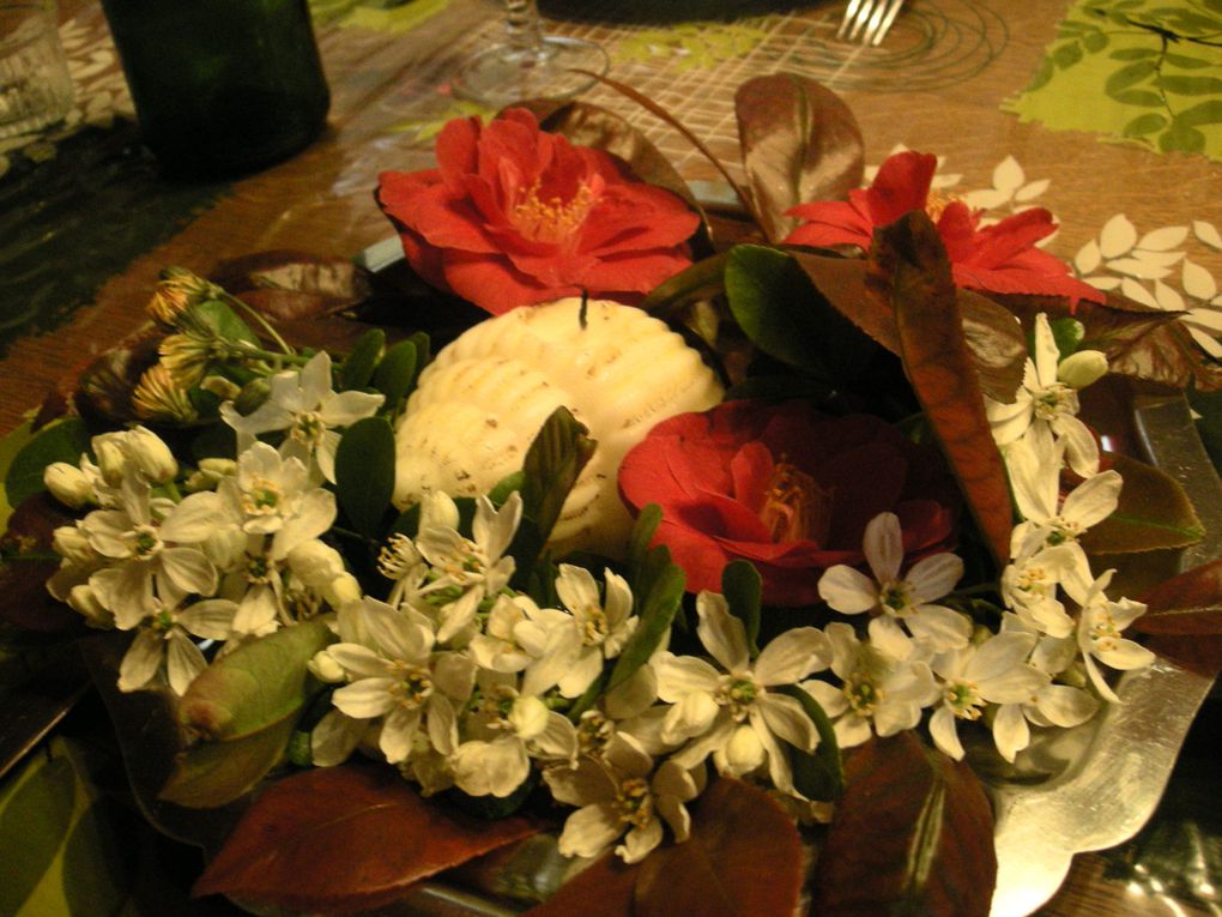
Grasp planning: width of the white camellia candle in centimetres? Return JSON. -> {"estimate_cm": 7.4}
For the white camellia candle and the green leaf near column 244, row 715, which is farther from the camera? Return JSON. -> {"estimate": "white camellia candle"}
Find the depth of the brown leaf near column 942, row 366. In centimetres, please. Return JSON. -> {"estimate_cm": 30.5}
Estimate the physical length of the red camellia flower near column 784, row 493 from the picture. In centimetres, please. Return JSON. -> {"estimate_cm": 7.2}
Length of the straight line joining the red camellia flower near column 784, row 493 and the green leaf near column 244, row 715 in centimetres? Return JSON. -> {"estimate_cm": 12.0}
Depth estimate for the red camellia flower near column 784, row 493, please. In centimetres, please. Return JSON. -> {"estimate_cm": 34.2}
